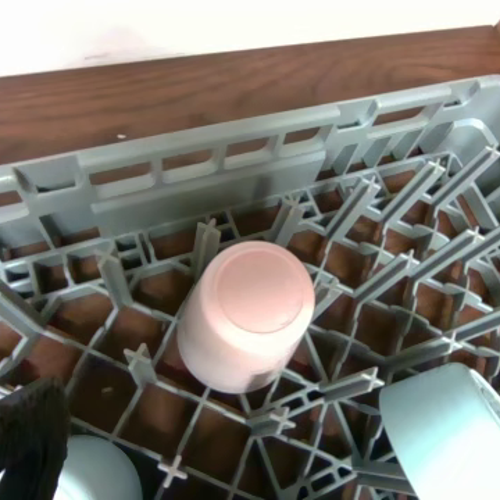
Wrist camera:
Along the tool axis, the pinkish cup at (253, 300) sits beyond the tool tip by 4.5 inches.
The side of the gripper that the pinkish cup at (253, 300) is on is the left.
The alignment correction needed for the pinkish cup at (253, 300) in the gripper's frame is 1.0 inches to the left and 1.7 inches down.
